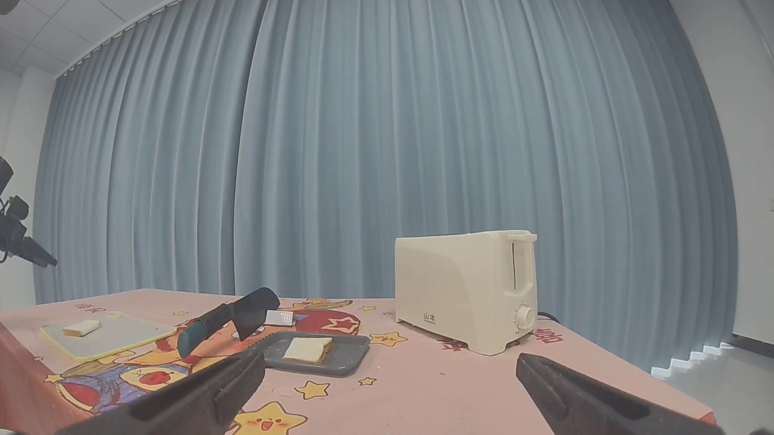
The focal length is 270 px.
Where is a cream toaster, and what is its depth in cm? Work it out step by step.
Pixel: (470, 289)
Opposite edges: (465, 234), (466, 344)
Apparent span = √((466 − 465)² + (344 − 234)²) = 110 px
Real span ≈ 15.1 cm
Distance from the camera = focal length × real span / apparent span = 270 × 15.1 / 110 = 37.1 cm
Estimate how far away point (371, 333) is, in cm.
43.1
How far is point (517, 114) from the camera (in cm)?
120.2
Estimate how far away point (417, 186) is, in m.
1.225
